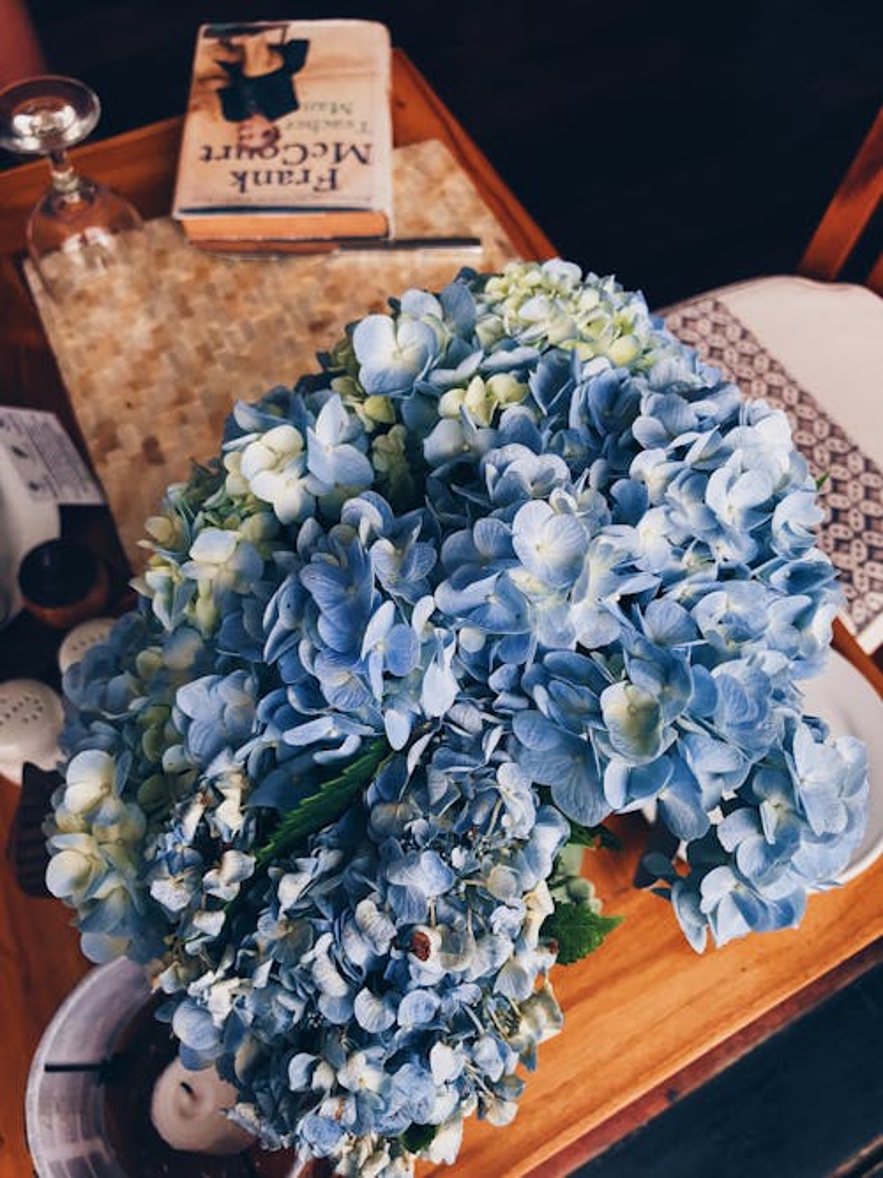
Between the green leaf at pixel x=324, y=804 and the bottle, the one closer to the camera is the green leaf.
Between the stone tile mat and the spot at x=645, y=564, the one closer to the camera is the spot at x=645, y=564.
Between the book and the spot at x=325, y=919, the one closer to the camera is the spot at x=325, y=919.
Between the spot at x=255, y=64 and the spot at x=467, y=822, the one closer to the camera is the spot at x=467, y=822.
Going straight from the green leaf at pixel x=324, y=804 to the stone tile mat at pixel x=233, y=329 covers 46.9 centimetres.
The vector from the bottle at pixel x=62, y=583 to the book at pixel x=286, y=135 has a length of 37.7 centimetres.
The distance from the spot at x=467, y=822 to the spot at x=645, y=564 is 13.5 centimetres.
